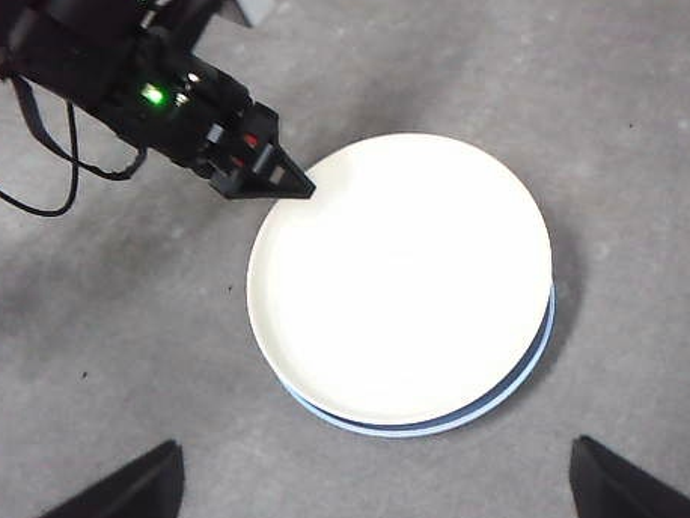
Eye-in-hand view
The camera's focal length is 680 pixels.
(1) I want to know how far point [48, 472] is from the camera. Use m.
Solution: 0.465 meters
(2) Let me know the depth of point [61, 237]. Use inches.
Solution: 23.2 inches
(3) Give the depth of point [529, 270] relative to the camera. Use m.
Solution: 0.435 meters
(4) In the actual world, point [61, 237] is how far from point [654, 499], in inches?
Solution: 22.6 inches
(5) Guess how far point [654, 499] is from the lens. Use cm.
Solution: 9.2 centimeters
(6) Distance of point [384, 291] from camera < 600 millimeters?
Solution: Yes
